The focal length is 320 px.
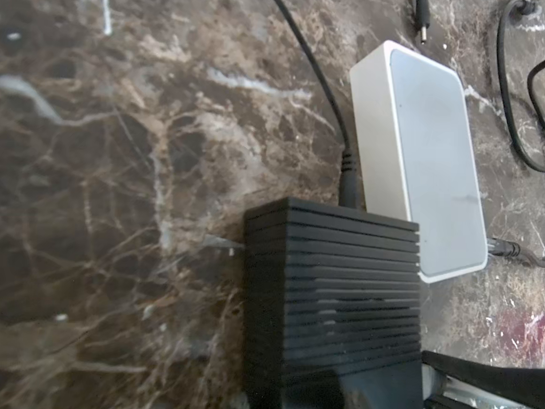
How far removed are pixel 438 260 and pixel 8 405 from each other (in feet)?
0.494

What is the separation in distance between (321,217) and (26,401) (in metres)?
0.086

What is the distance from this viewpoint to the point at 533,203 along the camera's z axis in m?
0.269

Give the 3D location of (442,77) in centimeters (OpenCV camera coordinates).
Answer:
(9.0, -6.2, 16.5)

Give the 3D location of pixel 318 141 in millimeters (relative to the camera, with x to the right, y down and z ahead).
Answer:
(21, -25, 141)

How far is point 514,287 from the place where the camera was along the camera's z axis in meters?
0.221

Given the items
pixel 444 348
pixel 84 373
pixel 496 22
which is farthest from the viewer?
pixel 496 22

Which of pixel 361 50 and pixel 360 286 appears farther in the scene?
pixel 361 50

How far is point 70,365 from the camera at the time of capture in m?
0.081

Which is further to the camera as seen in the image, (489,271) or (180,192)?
(489,271)

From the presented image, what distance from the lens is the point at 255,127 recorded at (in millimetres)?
125

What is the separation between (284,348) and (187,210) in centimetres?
5.1

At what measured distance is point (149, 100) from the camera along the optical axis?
106 mm

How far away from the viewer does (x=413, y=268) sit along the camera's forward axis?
4.56 inches

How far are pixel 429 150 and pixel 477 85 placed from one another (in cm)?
14.3

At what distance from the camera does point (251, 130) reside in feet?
0.406

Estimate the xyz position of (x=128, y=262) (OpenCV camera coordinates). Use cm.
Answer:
(-4.1, 1.6, 9.3)

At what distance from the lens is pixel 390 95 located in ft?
0.455

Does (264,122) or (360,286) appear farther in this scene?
(264,122)

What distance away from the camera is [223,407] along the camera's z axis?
0.098 m

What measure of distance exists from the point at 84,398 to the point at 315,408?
61mm

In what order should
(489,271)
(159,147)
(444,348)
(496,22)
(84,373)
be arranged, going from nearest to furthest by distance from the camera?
(84,373) < (159,147) < (444,348) < (489,271) < (496,22)
